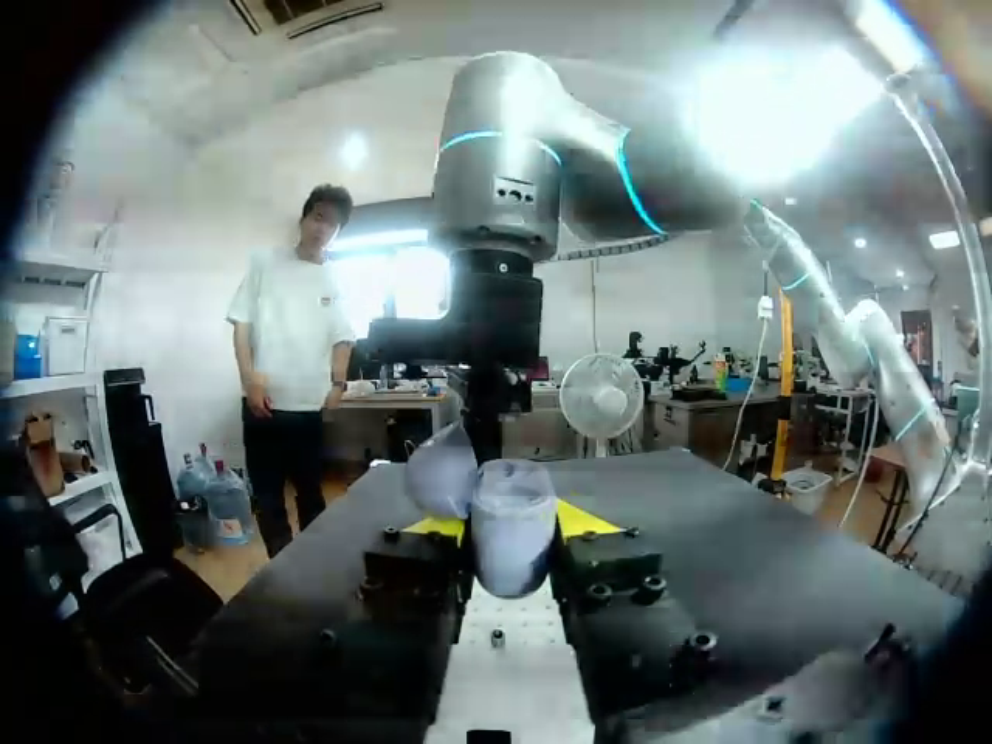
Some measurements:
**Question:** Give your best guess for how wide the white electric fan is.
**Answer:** 31.4 centimetres

